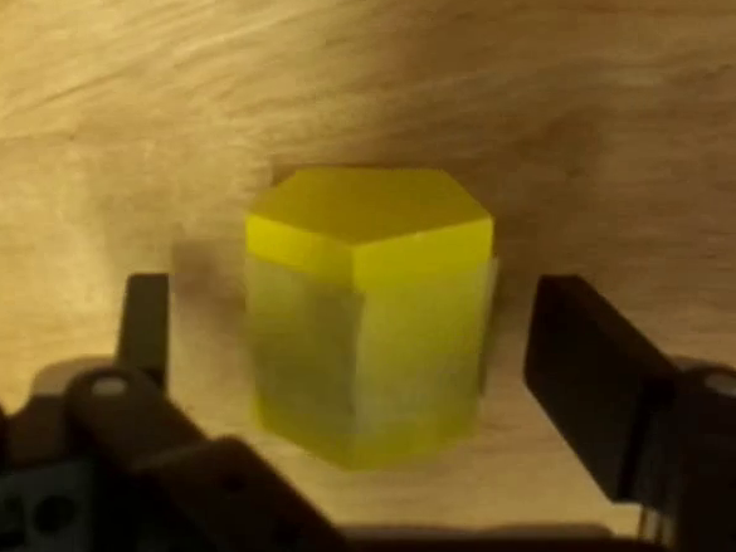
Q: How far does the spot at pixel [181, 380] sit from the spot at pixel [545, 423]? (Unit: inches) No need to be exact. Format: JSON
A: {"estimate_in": 3}
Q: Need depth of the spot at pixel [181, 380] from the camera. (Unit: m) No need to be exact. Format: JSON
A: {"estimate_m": 0.19}
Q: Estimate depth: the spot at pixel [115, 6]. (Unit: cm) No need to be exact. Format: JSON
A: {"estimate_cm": 16}
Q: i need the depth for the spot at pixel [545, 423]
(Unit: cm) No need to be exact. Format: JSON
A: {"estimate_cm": 19}
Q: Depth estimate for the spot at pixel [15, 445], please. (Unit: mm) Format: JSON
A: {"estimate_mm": 110}
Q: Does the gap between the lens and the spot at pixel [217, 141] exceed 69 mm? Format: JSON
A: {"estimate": true}
